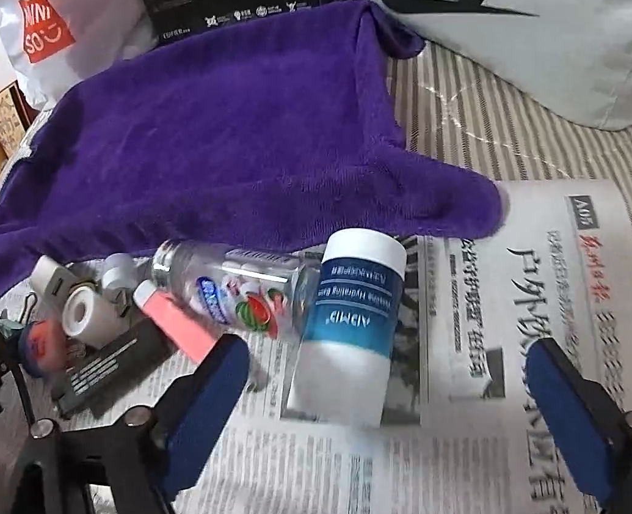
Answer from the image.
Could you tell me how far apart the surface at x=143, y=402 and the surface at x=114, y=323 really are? Around 0.044 meters, point to point.
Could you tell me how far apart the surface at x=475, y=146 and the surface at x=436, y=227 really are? Around 0.071 meters, point to point.
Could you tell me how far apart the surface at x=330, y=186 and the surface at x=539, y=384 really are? Around 0.116 meters, point to point.
